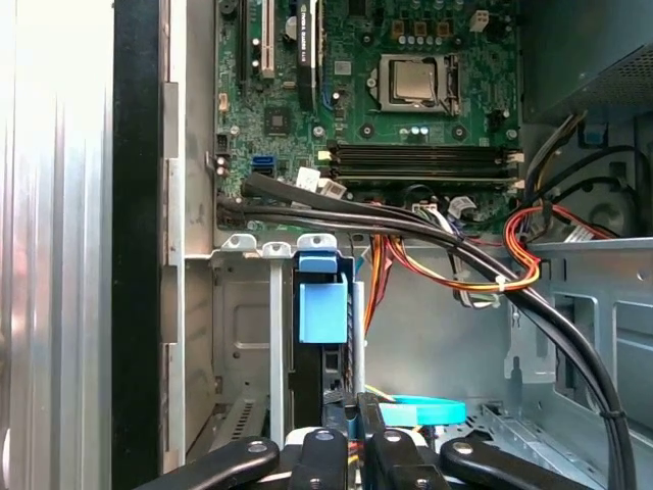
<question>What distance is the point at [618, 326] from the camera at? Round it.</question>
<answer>Roughly 0.22 m.</answer>
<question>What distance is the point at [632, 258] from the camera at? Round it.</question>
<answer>Roughly 0.21 m.</answer>
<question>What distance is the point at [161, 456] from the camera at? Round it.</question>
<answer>Roughly 0.16 m.</answer>
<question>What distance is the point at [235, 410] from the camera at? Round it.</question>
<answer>Roughly 0.29 m.</answer>
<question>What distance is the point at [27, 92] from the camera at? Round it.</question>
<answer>Roughly 0.33 m.</answer>
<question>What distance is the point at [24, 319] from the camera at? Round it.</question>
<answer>Roughly 0.33 m.</answer>
